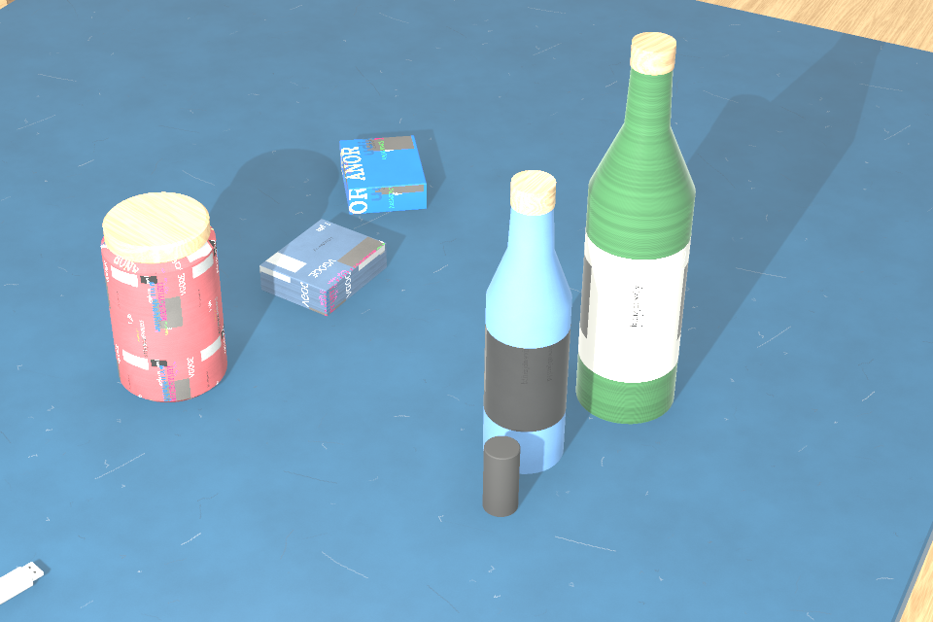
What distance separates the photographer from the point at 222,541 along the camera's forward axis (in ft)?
3.85

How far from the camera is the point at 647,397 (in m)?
1.27

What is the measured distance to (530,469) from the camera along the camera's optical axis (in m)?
1.23

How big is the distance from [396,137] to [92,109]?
1.043 ft

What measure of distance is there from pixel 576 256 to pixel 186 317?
375mm

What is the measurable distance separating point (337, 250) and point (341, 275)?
38 millimetres

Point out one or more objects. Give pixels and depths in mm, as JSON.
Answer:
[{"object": "cylinder", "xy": [501, 475], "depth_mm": 1172}]

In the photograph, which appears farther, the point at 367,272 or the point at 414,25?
the point at 414,25

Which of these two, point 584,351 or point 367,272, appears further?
point 367,272

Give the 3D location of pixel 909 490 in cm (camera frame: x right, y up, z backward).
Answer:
(32.0, -13.0, -122.4)

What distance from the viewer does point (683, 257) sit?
1.21 m

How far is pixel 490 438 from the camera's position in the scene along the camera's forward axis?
1.18m

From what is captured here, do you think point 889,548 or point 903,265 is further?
point 903,265

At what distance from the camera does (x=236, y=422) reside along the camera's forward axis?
1.28 m

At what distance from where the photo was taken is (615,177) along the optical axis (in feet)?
3.85

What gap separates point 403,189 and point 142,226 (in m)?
0.33

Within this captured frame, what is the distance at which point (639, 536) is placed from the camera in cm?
118.1

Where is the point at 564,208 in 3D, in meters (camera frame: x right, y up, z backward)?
(0.088, 0.092, -1.526)
